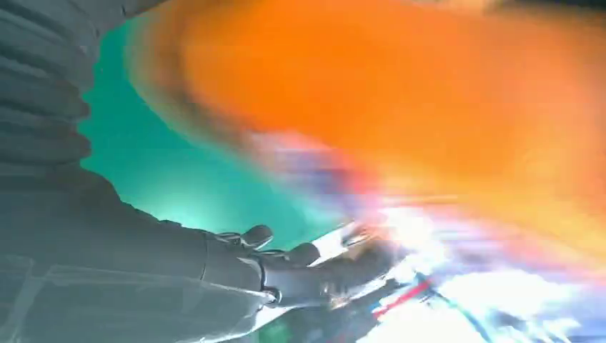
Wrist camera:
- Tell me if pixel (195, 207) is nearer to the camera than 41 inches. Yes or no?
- Yes
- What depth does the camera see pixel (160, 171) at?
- 37 centimeters, roughly.
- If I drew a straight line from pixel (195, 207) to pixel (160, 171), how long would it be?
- Looks like 9 centimeters.
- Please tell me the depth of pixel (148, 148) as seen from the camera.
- The camera is 34 centimeters from pixel (148, 148).
